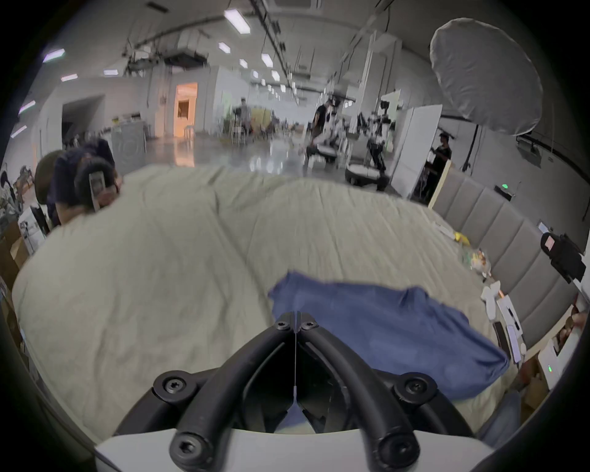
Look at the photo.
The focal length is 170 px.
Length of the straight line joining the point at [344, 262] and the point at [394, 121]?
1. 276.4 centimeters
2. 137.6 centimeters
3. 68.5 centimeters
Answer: 1. 276.4 centimeters
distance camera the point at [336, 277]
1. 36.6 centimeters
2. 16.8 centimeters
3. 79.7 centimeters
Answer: 1. 36.6 centimeters
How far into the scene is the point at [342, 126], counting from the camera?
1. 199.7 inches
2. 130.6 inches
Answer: 2. 130.6 inches
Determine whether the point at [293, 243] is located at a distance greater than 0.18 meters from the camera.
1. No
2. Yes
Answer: 2. Yes
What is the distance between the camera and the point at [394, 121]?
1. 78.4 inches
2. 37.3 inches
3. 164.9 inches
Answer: 1. 78.4 inches
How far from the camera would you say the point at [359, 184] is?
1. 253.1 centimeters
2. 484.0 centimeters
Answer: 1. 253.1 centimeters
